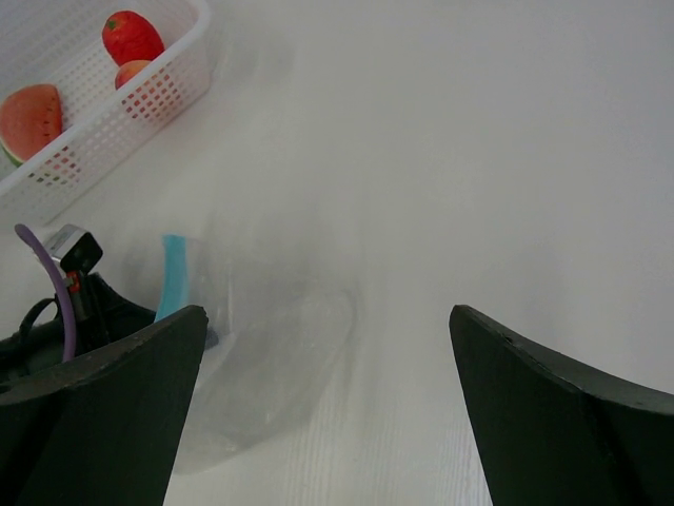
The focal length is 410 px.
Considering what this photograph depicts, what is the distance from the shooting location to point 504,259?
1.323 ft

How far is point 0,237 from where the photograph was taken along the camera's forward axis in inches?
19.06

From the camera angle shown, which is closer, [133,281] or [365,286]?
[365,286]

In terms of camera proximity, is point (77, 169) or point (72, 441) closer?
point (72, 441)

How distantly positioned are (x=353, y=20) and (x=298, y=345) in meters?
0.414

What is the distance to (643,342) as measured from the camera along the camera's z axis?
0.364 meters

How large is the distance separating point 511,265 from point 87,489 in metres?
0.391

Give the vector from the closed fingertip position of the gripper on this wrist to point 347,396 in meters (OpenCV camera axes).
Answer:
(0.013, 0.109, 0.231)

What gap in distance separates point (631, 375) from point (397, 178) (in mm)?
283

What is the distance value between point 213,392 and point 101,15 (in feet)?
1.716

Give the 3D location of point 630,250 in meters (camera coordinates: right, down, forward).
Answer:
(0.282, -0.006, 0.392)

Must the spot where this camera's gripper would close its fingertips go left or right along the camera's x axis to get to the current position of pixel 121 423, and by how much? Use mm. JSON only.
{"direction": "left", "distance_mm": 44}

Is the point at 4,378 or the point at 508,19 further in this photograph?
the point at 508,19

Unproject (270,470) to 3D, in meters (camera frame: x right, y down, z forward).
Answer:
(-0.060, 0.192, 0.368)

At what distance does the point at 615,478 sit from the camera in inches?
2.53

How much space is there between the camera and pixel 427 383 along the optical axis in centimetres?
37.6

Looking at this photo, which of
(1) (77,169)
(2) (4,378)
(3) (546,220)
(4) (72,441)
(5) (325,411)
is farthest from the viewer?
(1) (77,169)

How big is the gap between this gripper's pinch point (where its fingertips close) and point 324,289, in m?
0.267

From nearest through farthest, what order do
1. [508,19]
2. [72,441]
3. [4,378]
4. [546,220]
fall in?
[72,441], [4,378], [546,220], [508,19]

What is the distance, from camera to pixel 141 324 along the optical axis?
1.150ft

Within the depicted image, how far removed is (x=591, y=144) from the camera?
0.431 m

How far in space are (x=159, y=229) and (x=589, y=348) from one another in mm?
451

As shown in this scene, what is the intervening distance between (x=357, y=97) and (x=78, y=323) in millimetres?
370

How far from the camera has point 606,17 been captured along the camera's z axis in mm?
482

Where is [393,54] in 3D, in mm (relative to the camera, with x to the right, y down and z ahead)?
(69, -247, 502)

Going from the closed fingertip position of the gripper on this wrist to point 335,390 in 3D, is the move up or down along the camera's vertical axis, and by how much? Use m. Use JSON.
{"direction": "down", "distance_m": 0.104}

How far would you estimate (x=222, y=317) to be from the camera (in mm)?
419
